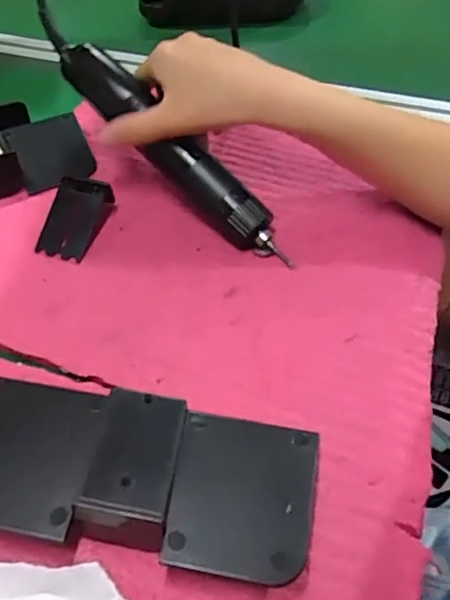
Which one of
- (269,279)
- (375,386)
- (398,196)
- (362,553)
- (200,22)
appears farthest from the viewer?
(200,22)

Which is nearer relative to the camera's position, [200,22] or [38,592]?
[38,592]

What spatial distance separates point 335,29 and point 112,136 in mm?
392

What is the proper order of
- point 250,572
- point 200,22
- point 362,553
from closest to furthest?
1. point 250,572
2. point 362,553
3. point 200,22

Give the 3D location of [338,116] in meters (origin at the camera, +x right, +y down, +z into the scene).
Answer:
(0.076, -0.123, 0.383)

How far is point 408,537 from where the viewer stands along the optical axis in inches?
11.40

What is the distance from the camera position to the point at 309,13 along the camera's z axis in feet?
2.17

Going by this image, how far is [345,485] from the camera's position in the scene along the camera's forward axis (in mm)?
302

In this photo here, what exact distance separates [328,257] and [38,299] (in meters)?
0.19

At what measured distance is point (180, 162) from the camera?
0.39 metres

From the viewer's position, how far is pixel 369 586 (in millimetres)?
275

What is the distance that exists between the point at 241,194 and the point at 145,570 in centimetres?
22.5

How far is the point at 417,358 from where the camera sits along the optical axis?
351 mm

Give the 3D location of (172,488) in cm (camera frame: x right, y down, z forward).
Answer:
(-2.4, 8.1, 26.7)

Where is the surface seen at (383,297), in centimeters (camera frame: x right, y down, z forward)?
(10.0, -0.3, 38.3)

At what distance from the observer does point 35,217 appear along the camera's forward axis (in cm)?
40.4

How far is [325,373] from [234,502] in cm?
10.1

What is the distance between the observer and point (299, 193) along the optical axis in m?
0.44

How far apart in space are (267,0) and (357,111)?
0.33 meters

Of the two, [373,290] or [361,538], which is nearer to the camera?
[361,538]

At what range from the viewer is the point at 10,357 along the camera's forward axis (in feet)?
1.09

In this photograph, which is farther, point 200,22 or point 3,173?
point 200,22

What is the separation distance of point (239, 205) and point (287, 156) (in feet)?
0.35
